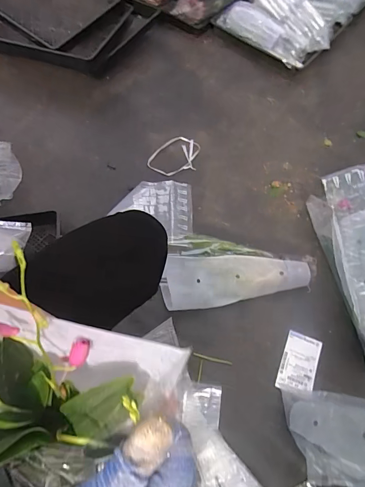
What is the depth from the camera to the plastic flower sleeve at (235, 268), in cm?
83.0
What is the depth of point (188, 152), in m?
1.02
